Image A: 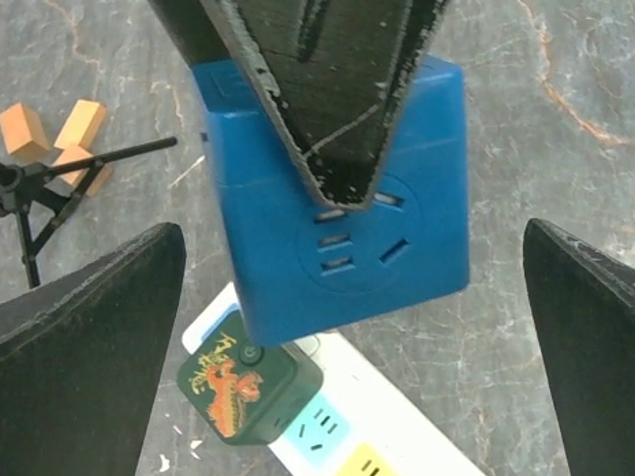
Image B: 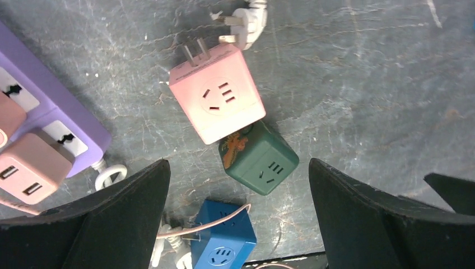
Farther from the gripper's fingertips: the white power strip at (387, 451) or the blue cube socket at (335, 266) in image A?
The white power strip.

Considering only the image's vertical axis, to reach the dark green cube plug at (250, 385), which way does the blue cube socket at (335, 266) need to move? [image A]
Down.

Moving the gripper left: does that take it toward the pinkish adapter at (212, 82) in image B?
Yes.

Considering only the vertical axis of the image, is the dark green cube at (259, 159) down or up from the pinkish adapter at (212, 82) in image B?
Down.

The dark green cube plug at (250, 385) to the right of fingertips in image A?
No.

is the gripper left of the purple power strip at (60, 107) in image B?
No.

